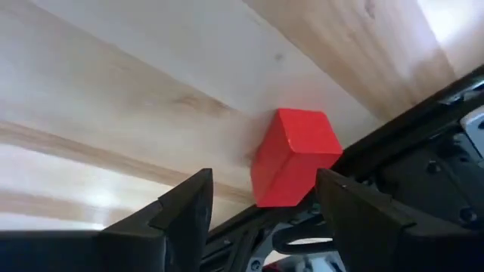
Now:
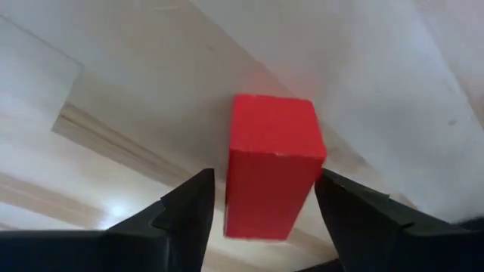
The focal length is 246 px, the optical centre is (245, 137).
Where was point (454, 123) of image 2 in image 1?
[286, 60]
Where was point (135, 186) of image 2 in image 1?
[22, 162]
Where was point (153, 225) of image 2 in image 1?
on the gripper
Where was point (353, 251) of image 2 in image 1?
on the gripper
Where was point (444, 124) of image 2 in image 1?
[277, 62]
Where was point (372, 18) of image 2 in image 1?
out of view
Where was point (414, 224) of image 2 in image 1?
on the gripper
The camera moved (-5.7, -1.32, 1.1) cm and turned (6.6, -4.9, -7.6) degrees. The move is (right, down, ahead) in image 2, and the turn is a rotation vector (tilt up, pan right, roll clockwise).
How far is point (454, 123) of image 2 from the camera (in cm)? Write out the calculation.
Same point in image 1: (286, 60)
Lens distortion: small
Corrected for the turn = (286, 60) rotated by (-6.6, 4.9, 7.6) degrees = (314, 96)
Parallax in x = 314 - 454 = -140 px
Pixels from centre = 314 - 245 = 69 px
Depth = (focal length × move right - pixels from centre × move ahead) / parallax = (246 × (-5.7) - 69 × 1.1) / (-140) = (-1402.2 - 75.9) / (-140) = -1478.1 / (-140) = 10.6 cm
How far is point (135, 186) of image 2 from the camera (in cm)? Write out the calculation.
Same point in image 1: (22, 162)
Lens distortion: small
Corrected for the turn = (22, 162) rotated by (-6.6, 4.9, 7.6) degrees = (52, 161)
Parallax in x = 52 - 135 = -83 px
Pixels from centre = 52 - 245 = -193 px
Depth = (focal length × move right - pixels from centre × move ahead) / parallax = (246 × (-5.7) - (-193) × 1.1) / (-83) = (-1402.2 - (-212.3)) / (-83) = -1189.9 / (-83) = 14.3 cm
